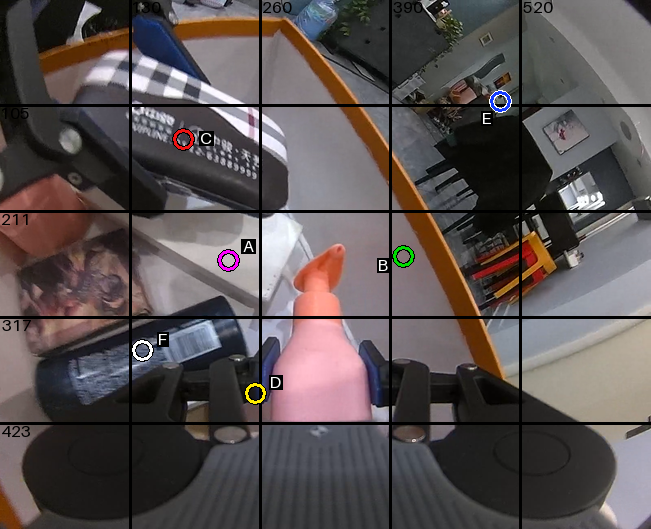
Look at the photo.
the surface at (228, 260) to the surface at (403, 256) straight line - 10.5 cm
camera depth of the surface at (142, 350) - 14.4 cm
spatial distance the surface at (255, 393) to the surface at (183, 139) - 10.0 cm
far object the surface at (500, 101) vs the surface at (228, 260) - The surface at (500, 101)
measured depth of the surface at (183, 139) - 10.5 cm
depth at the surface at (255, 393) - 9.5 cm
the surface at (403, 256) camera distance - 15.6 cm
